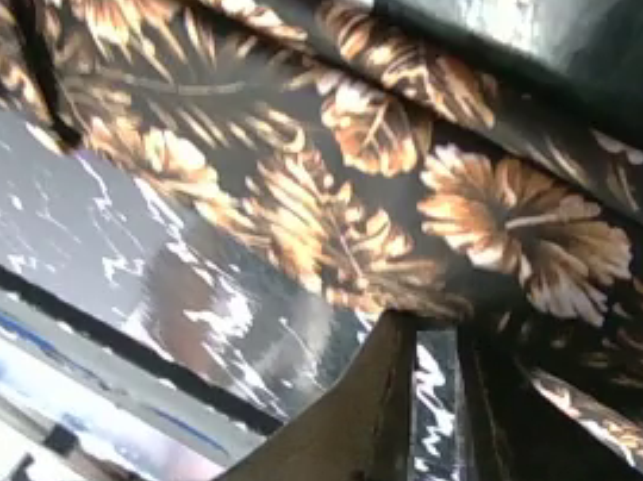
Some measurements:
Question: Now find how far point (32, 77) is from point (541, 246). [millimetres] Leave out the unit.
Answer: 74

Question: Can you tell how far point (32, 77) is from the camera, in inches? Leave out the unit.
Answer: 5.2

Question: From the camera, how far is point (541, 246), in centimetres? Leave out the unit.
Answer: 10.2

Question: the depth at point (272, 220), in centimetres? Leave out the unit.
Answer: 12.8

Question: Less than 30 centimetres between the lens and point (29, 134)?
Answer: yes

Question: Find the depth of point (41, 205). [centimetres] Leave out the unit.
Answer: 24.7

